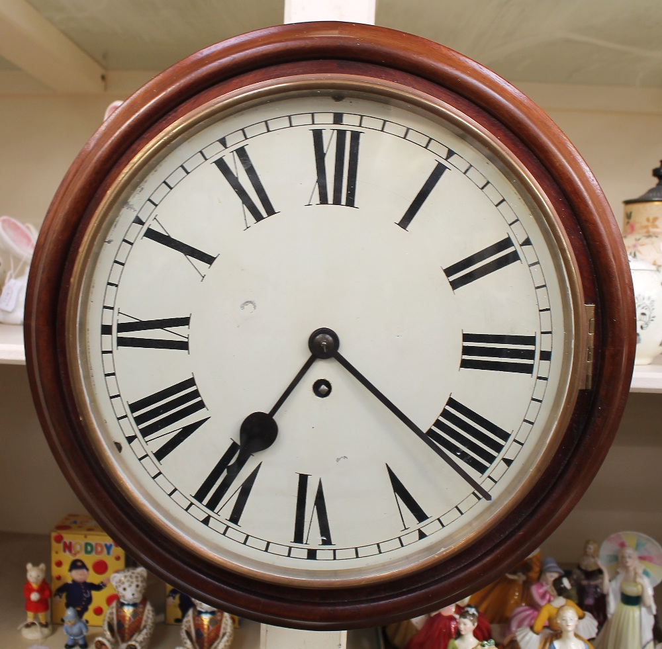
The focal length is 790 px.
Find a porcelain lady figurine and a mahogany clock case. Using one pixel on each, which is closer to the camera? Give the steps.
Porcelain lady figurine: at (592, 583), depth ~ 77.9 cm
Mahogany clock case: at (386, 69), depth ~ 51.1 cm
Compare the depths: 51.1 < 77.9
Answer: mahogany clock case
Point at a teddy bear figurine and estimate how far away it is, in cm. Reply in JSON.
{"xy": [36, 603], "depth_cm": 76.8}
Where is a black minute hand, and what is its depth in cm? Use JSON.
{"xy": [408, 423], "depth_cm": 52.2}
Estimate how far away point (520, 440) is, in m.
0.518
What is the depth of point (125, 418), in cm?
52.5
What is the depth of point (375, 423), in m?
0.525
